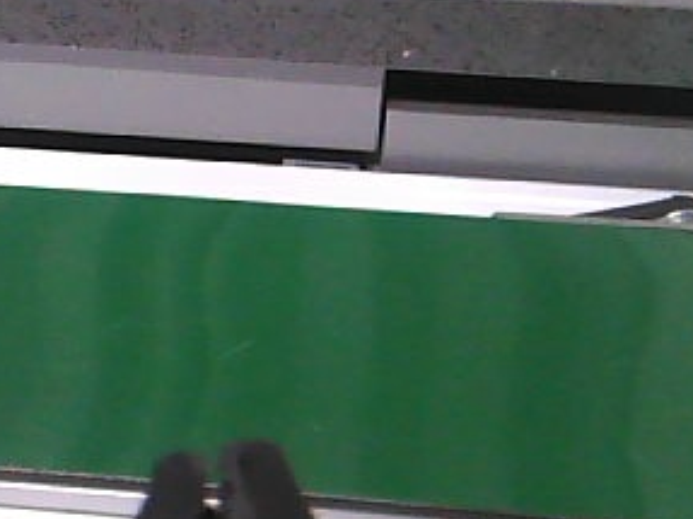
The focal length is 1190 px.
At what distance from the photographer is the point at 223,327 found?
1.112 ft

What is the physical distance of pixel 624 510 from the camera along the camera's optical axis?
28.8 cm

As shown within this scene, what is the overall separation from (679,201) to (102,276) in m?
0.208

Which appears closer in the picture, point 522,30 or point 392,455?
point 392,455

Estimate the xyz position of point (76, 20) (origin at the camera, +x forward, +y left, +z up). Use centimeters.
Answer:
(55.5, 12.9, 11.4)

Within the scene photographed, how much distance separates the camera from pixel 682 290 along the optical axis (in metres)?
0.382

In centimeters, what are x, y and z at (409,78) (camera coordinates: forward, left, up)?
(59.4, -3.1, 9.0)

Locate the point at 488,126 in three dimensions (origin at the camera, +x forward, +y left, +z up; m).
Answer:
(0.600, -0.070, 0.066)

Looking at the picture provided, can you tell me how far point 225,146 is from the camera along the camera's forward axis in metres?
0.601

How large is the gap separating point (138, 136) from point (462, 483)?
354mm

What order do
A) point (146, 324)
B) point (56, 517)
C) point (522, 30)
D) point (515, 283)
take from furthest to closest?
point (522, 30) > point (515, 283) > point (146, 324) > point (56, 517)

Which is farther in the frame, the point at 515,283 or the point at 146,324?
the point at 515,283

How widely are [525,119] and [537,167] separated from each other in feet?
0.090

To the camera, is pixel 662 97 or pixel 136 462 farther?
pixel 662 97

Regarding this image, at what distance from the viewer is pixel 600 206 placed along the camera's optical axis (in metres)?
0.588

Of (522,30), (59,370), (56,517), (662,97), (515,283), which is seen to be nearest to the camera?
(56,517)

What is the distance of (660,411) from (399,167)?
0.304 metres

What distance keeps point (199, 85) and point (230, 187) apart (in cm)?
5.5

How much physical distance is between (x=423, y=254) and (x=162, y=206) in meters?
0.089

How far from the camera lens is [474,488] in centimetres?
28.9

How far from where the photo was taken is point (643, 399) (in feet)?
1.075

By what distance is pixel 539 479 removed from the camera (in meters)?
0.294

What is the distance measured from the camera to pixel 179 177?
578 mm
